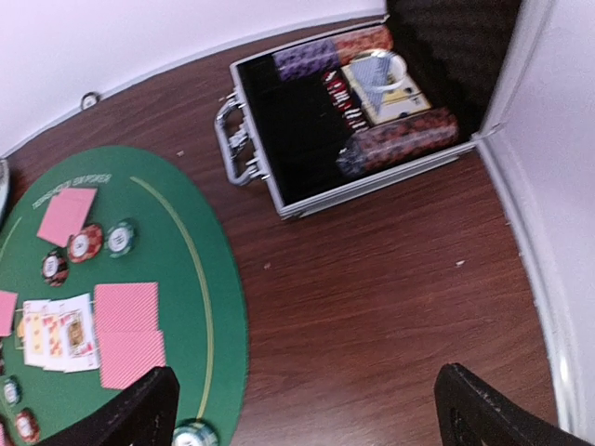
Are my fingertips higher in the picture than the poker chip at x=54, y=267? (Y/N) N.
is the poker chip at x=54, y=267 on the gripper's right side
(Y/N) N
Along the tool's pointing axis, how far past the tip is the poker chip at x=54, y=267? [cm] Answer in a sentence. Looking down the gripper's axis, the fingertips are behind the poker chip at x=54, y=267 by 19.6 centimeters.
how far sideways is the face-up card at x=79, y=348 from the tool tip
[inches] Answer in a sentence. The side-to-side move that centers the gripper on the face-up card at x=79, y=348 is 10.3 inches left.
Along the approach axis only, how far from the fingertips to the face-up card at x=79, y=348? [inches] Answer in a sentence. Only counting the approach direction, the face-up card at x=79, y=348 is forward of the fingertip plane by 5.4 inches.
